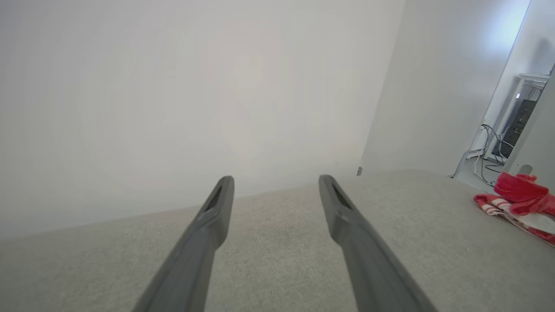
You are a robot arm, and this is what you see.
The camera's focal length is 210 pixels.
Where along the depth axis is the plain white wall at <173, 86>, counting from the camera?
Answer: around 38.0 cm
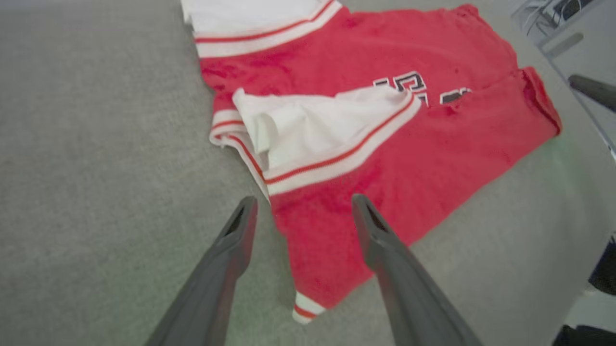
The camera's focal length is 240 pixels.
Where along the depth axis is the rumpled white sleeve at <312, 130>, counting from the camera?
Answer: around 17.0 cm
